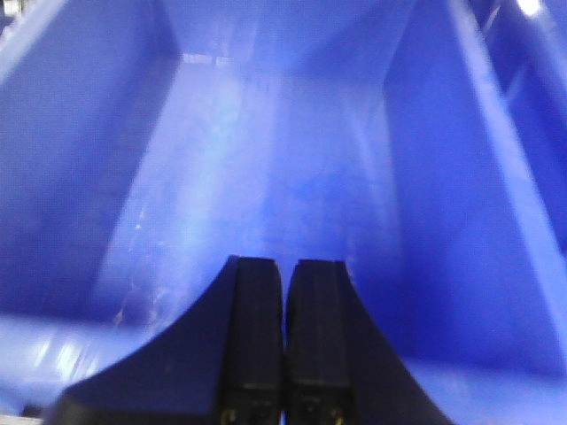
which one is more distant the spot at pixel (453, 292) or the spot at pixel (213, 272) The spot at pixel (213, 272).
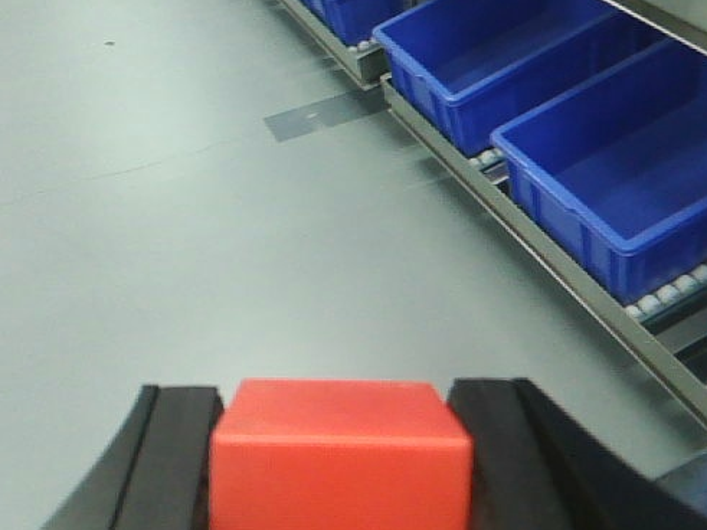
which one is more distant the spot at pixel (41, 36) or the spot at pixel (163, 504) The spot at pixel (41, 36).
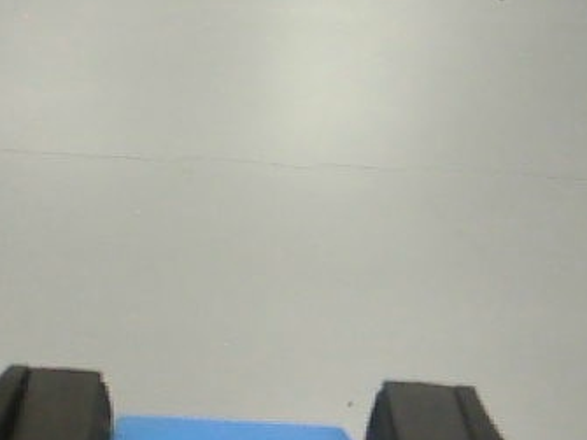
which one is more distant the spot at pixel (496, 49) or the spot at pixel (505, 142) The spot at pixel (496, 49).
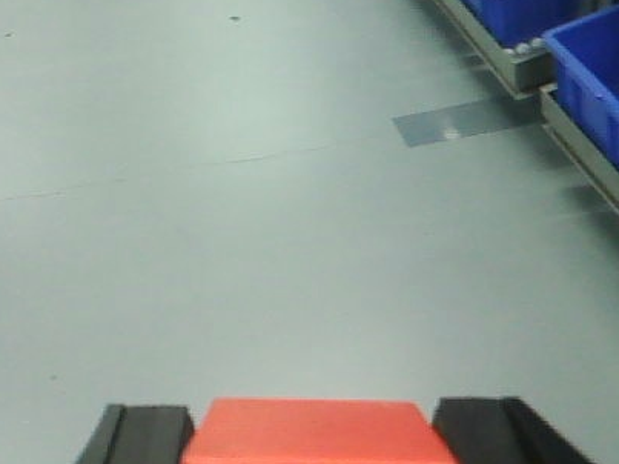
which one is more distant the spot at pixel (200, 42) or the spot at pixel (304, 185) The spot at pixel (200, 42).
